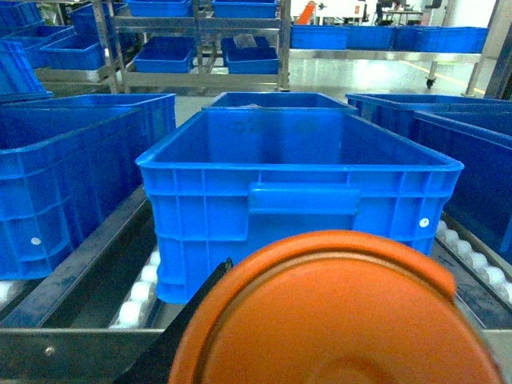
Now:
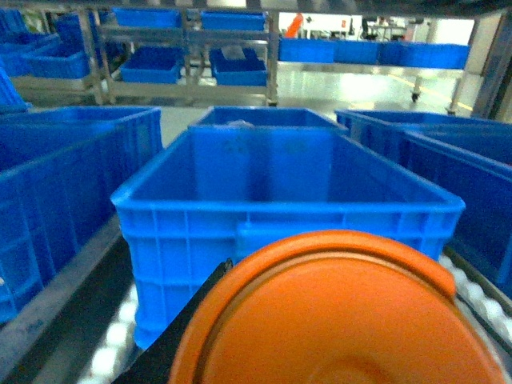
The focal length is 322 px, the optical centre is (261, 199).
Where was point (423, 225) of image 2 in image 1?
[424, 185]
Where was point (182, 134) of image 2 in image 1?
[197, 114]
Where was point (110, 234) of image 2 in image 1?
[132, 206]
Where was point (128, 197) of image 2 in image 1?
[150, 159]
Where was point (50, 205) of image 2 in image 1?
[77, 176]
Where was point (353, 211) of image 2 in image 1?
[356, 171]
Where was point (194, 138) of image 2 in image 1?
[207, 117]
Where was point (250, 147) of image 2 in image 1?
[261, 127]
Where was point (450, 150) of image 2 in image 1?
[457, 126]
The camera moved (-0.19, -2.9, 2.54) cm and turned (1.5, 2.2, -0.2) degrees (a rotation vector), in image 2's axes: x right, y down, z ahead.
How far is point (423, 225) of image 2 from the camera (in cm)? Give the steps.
Match in image 1: (424, 185)
Lens distortion: small
With the camera's turn undone = (424, 185) rotated by (-1.5, -2.2, 0.2) degrees = (409, 194)
Disparity in y = 194 − 225 = -31 px
Pixels from centre = 194 − 199 = -5 px
Depth = (focal length × move down − pixels from centre × move ahead) ÷ disparity = (322 × (-2.9) − (-5) × 2.54) ÷ (-31) = (-933.8 − (-12.7)) ÷ (-31) = -921.1 ÷ (-31) = 29.7 cm
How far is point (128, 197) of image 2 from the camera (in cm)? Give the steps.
Match in image 1: (150, 159)
Lens distortion: small
With the camera's turn undone = (150, 159) rotated by (-1.5, -2.2, 0.2) degrees = (136, 167)
Disparity in y = 167 − 197 = -30 px
Pixels from centre = 167 − 199 = -32 px
Depth = (focal length × move down − pixels from centre × move ahead) ÷ disparity = (322 × (-2.9) − (-32) × 2.54) ÷ (-30) = (-933.8 − (-81.28)) ÷ (-30) = -852.52 ÷ (-30) = 28.4 cm
